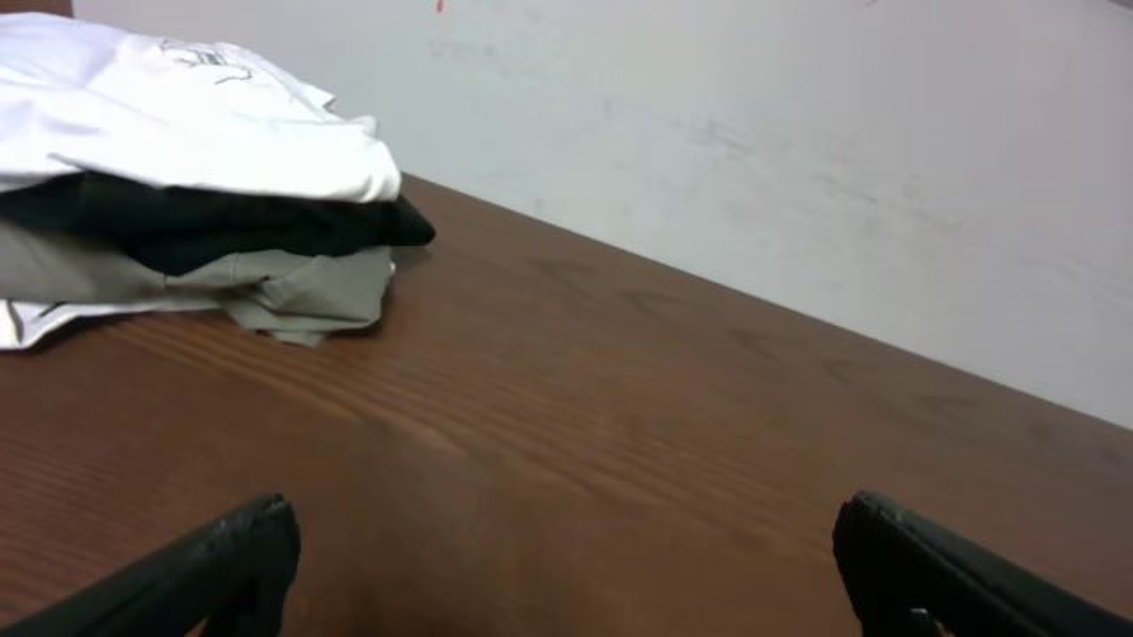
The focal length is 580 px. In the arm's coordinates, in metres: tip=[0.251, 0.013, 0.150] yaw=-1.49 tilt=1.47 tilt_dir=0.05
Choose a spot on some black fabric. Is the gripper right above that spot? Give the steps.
Black fabric: pixel (174, 227)
Spot straight below the gripper: below the picture
Offset right in the picture ≈ -0.173 m
Offset up in the picture ≈ 0.198 m
Picture right, in the arm's axes = (cos(yaw), sin(yaw)) = (cos(-1.49), sin(-1.49)) = (0.081, -0.997)
Picture up, in the arm's axes = (-sin(yaw), cos(yaw)) = (0.997, 0.081)
Move = offset right × picture right + offset up × picture up = -0.173 × (0.081, -0.997) + 0.198 × (0.997, 0.081) = (0.183, 0.189) m
Target = tip + move = (0.251, 0.013) + (0.183, 0.189) = (0.434, 0.202) m
Length of the move = √(0.183² + 0.189²) = 0.263 m
Lined up (within 0.02 m)? 0.263 ≥ 0.02, so no
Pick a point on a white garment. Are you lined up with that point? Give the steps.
White garment: pixel (160, 112)
Spot straight below the gripper: below the picture
Offset right in the picture ≈ -0.203 m
Offset up in the picture ≈ 0.241 m
Picture right, in the arm's axes = (cos(yaw), sin(yaw)) = (cos(-1.49), sin(-1.49)) = (0.081, -0.997)
Picture up, in the arm's axes = (-sin(yaw), cos(yaw)) = (0.997, 0.081)
Move = offset right × picture right + offset up × picture up = -0.203 × (0.081, -0.997) + 0.241 × (0.997, 0.081) = (0.224, 0.222) m
Target = tip + move = (0.251, 0.013) + (0.224, 0.222) = (0.475, 0.235) m
Length of the move = √(0.224² + 0.222²) = 0.315 m
Lined up (within 0.02 m)? 0.315 ≥ 0.02, so no
